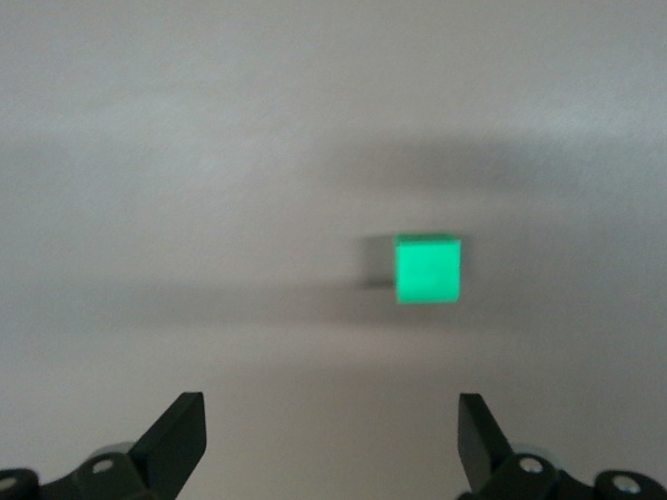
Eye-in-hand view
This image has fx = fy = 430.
vertical error from the gripper axis to the green cube, wrist view (millimeters) = 54 up
the green cube lateral position vs fingertips (millimeters) = 49 right
forward distance from the fingertips along the gripper's axis to the green cube (millimeters) = 90
